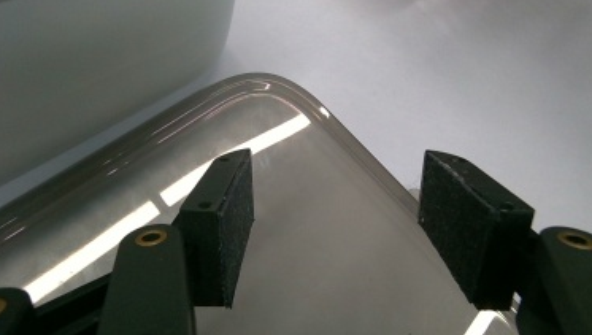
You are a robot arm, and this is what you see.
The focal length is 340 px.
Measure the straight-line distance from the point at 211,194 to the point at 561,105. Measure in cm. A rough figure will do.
25 centimetres
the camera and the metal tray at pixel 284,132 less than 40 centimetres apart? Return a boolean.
true
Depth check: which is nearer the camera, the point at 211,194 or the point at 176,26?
the point at 211,194
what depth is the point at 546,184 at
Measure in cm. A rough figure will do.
19 centimetres
